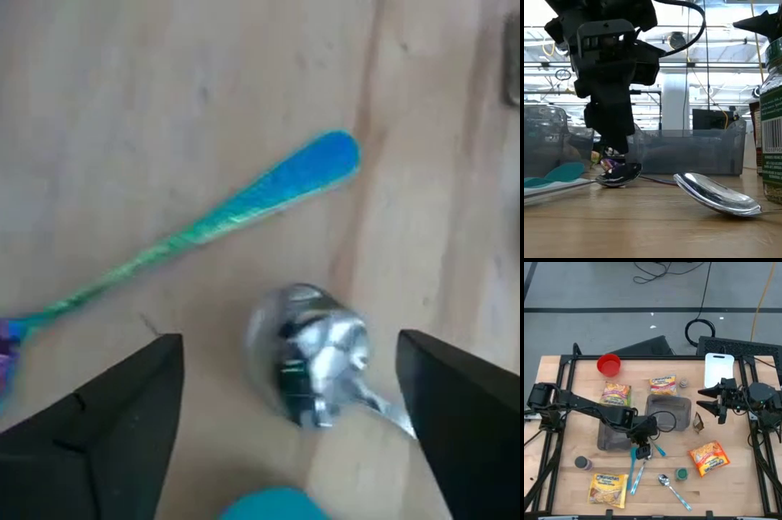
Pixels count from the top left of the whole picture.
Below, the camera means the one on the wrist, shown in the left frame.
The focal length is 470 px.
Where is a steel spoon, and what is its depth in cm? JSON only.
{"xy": [315, 359], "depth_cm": 13.0}
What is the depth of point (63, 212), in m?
0.131
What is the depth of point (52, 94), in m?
0.130
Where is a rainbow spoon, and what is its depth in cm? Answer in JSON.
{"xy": [78, 298], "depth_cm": 13.2}
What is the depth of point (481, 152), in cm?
18.4
